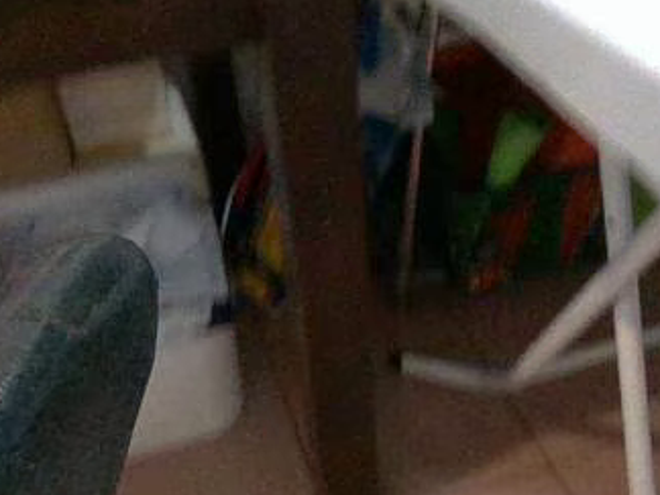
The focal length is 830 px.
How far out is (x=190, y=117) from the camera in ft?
4.110

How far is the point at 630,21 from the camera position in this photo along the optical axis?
314 mm

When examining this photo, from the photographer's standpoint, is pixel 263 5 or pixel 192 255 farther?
pixel 192 255

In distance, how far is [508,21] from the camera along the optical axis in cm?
37.7

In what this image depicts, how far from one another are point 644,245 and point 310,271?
275 mm

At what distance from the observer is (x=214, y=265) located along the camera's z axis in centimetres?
93.5

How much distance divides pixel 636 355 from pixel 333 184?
32.4cm

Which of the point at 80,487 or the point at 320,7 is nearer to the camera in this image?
the point at 80,487

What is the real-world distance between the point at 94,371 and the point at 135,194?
97.4 centimetres

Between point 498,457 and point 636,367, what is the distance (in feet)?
1.044

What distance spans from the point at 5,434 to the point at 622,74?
285 mm

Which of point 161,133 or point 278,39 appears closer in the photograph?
point 278,39

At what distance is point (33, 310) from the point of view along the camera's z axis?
78 millimetres

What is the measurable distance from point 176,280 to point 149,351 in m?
0.832

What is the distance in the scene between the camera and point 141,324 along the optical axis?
0.318 ft

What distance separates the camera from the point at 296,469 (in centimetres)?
102.3

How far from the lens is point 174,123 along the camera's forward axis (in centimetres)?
112.4

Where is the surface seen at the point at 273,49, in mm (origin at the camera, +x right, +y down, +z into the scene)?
(-37, -132, 556)

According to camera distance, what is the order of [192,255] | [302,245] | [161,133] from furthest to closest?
[161,133] → [192,255] → [302,245]

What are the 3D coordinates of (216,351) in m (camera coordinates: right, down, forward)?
(-0.128, 0.119, 0.960)

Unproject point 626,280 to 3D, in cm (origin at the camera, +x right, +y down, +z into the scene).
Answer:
(25.4, 2.8, 70.2)

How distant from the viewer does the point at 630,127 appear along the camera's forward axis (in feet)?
1.001

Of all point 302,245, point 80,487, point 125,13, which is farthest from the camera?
point 302,245
